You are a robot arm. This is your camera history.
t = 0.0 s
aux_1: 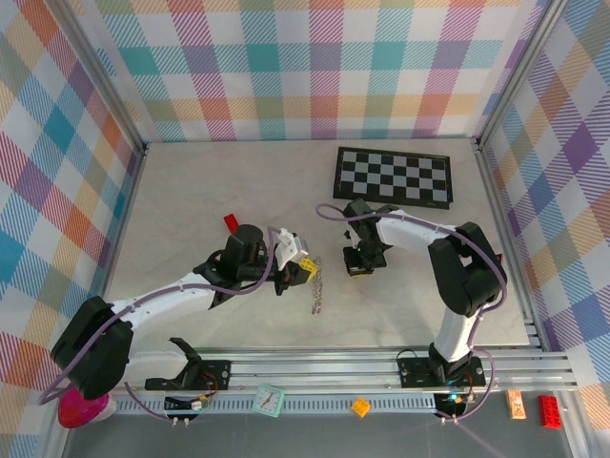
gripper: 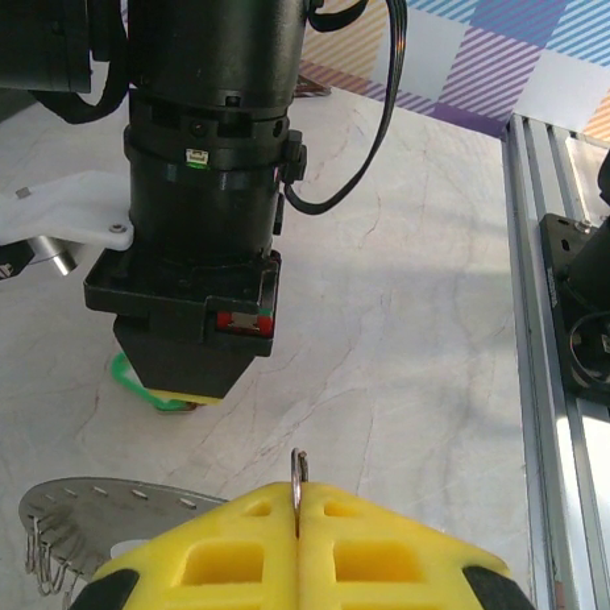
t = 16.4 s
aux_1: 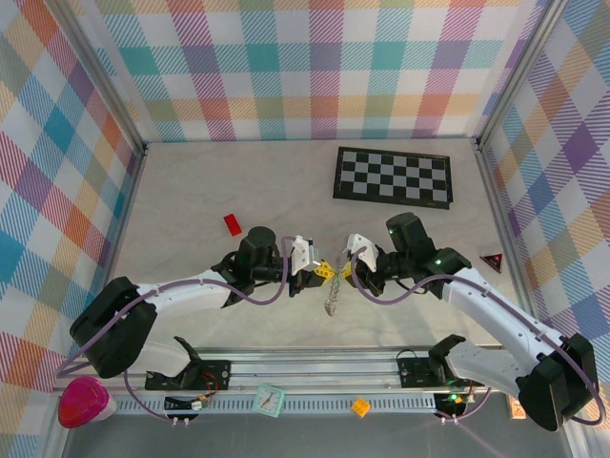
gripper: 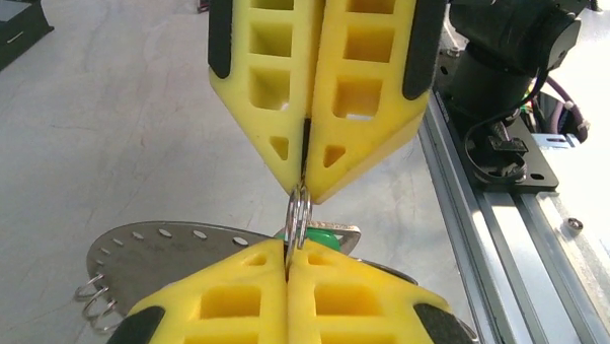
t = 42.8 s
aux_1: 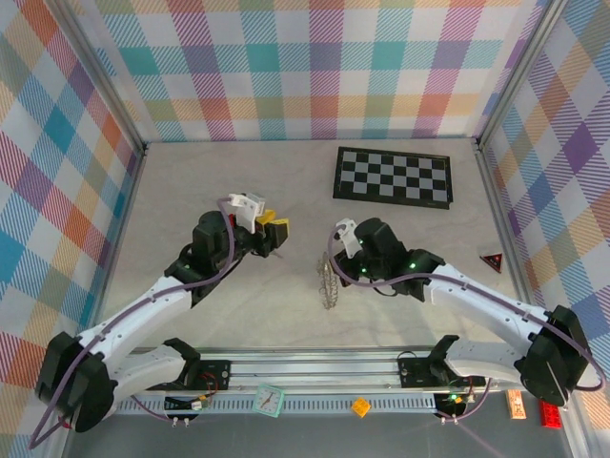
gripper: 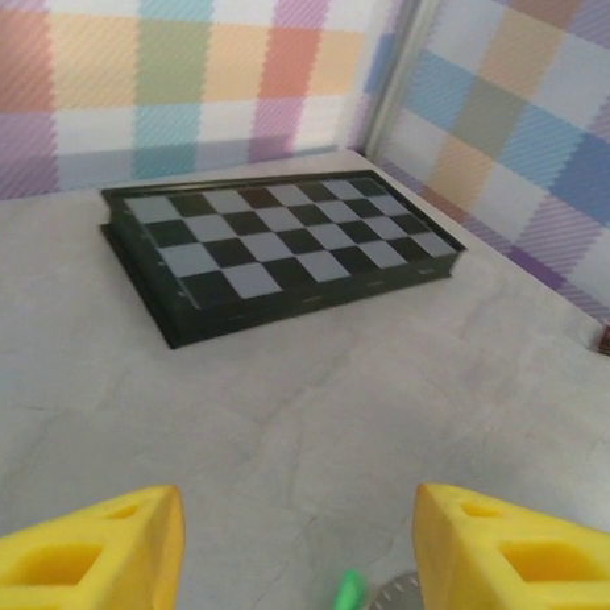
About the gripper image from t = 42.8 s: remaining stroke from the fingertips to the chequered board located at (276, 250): 40 centimetres
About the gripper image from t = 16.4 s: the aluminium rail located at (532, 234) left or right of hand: Right
